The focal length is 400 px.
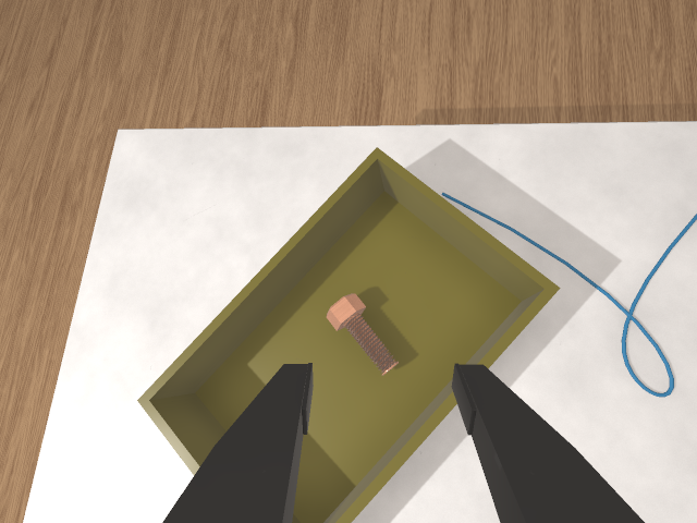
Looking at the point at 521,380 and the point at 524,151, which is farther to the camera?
the point at 524,151

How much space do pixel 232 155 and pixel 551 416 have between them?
0.421 metres

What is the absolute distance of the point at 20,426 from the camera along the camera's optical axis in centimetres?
117.5

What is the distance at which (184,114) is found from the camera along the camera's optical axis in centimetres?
133.3

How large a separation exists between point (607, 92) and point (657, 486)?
3.652 feet

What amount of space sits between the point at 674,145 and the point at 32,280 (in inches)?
63.88

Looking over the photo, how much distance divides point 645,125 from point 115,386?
599 mm

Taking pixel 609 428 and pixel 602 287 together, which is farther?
pixel 602 287

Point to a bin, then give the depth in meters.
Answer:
[411, 305], 0.385 meters

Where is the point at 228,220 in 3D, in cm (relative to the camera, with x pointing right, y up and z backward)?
(-13.4, 4.6, -44.5)

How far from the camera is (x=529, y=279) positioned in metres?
0.307

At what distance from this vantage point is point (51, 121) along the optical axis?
4.691 ft

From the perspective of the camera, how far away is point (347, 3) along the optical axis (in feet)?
4.331

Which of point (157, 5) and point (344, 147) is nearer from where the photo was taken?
point (344, 147)

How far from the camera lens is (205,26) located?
4.613 ft

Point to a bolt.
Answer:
(359,329)

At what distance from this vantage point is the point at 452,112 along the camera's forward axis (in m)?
1.164

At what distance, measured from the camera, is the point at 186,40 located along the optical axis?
140.6 centimetres

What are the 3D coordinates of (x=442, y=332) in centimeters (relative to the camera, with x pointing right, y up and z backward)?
(8.9, -6.7, -37.4)
